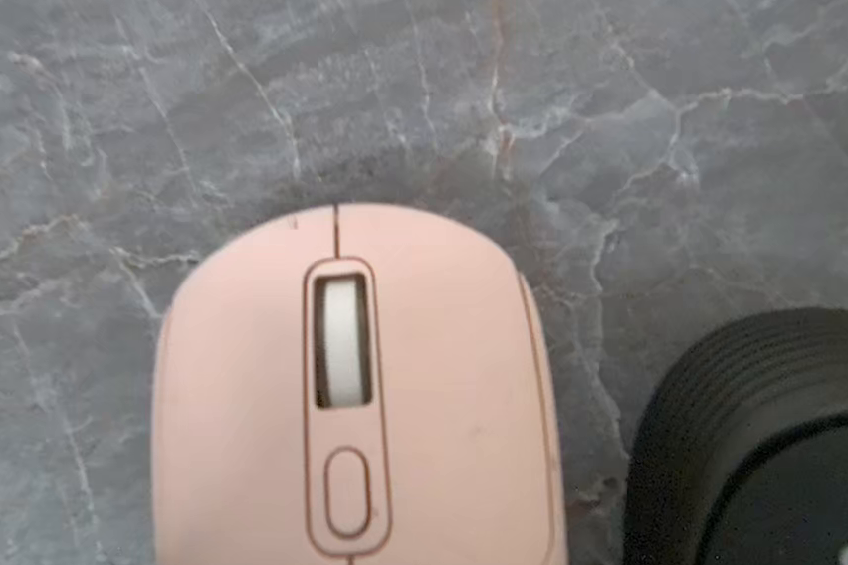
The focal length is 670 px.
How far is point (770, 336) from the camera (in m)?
0.102
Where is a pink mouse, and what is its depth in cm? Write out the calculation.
Location: (351, 452)
Edges: (158, 563), (565, 544)
Size in the image = sqrt((565 - 158)^2 + (563 - 544)^2) = 407 px
Actual size: about 5.4 cm
Distance = focal length * actual size / size in the image = 670 * 5.4 / 407 = 8.9 cm
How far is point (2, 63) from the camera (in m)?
0.132
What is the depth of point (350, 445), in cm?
8.8
